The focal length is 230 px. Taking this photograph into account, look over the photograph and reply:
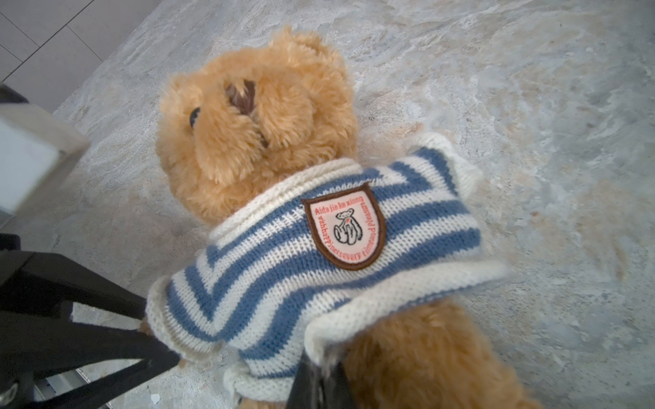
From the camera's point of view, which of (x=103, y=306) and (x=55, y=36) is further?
(x=55, y=36)

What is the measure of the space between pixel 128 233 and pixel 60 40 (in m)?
0.443

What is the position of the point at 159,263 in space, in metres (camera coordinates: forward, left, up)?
(0.228, 0.154, -0.040)

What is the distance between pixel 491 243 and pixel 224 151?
0.633 feet

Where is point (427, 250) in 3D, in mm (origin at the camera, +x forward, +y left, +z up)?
(102, -50, -13)

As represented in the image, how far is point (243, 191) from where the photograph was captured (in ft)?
0.398

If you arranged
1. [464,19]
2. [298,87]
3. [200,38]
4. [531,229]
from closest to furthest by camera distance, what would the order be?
[298,87] → [531,229] → [464,19] → [200,38]

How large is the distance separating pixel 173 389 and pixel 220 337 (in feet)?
0.378

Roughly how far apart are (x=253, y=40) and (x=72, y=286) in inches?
14.26

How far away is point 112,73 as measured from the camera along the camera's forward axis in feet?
1.308

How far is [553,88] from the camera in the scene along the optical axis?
0.690 ft

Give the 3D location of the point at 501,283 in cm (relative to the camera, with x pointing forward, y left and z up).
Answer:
(16.1, -13.1, -4.1)

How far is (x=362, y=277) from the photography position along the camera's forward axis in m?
0.096

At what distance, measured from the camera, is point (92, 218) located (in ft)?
0.895

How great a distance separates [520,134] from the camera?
20.0cm

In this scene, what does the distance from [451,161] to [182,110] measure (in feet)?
0.486

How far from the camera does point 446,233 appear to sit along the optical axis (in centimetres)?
10.4

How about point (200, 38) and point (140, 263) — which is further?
point (200, 38)

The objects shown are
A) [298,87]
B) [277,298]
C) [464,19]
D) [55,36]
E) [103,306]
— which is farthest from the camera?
[55,36]

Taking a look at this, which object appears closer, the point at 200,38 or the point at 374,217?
the point at 374,217

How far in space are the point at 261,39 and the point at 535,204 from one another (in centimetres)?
38.3

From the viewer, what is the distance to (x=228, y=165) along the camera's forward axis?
11.5 cm

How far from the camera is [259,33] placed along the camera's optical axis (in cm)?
34.8
